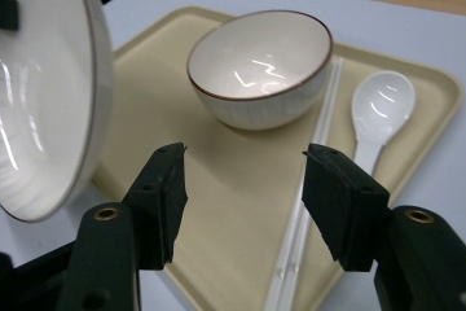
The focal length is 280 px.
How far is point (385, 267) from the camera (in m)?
0.071
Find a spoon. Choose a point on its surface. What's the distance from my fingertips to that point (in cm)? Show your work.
Where the fingertips would meet: pixel (243, 171), depth ≈ 11.2 cm
Spoon: pixel (383, 97), depth ≈ 26.5 cm
Forward = object depth - fingertip depth = 26.5 - 11.2 = 15.3 cm
Right of the fingertips ≈ 14.6 cm
Down from the fingertips ≈ -6.1 cm
Distance = sqrt(forward^2 + right^2 + down^2) = sqrt(15.3^2 + 14.6^2 + (-6.1)^2) = 22.0 cm
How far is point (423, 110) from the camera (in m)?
0.256
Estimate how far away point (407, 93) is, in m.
0.256
